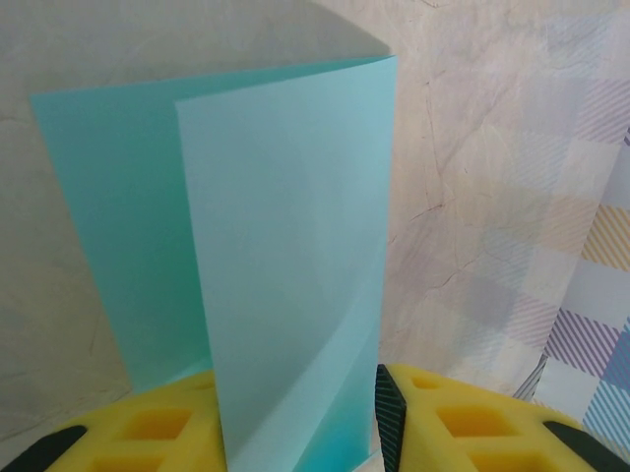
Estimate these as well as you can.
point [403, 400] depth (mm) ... 70
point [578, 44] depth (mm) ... 241
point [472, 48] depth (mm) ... 150
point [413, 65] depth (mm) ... 126
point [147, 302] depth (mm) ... 85
